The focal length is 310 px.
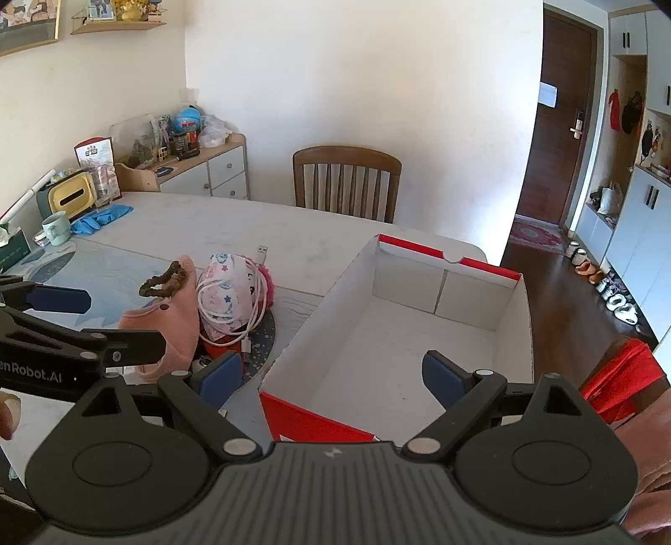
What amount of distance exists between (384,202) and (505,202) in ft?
1.728

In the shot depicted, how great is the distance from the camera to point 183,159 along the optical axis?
1.094m

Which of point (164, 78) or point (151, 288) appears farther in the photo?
point (164, 78)

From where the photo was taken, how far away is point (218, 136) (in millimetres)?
1239

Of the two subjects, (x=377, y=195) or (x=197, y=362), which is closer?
(x=197, y=362)

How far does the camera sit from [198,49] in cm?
110.6

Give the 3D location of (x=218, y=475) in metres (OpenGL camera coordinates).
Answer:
(-0.020, -0.035, -0.046)

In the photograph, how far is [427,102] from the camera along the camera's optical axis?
1.032 metres

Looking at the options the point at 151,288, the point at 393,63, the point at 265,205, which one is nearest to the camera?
the point at 151,288

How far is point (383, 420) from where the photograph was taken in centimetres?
30.2

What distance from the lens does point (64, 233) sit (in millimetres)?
608

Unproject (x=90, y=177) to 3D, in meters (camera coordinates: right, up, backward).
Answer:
(-0.760, 0.324, -0.728)

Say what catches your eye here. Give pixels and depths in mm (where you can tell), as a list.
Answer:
- shoebox (318,419)
- scrunchie (163,279): 392 mm
- face mask (226,289): 364 mm

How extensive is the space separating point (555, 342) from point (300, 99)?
170.3 cm

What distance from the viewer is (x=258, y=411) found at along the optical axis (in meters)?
0.311

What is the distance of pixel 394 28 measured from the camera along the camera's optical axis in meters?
0.889

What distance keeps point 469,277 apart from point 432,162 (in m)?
0.950

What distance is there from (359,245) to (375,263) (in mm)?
171
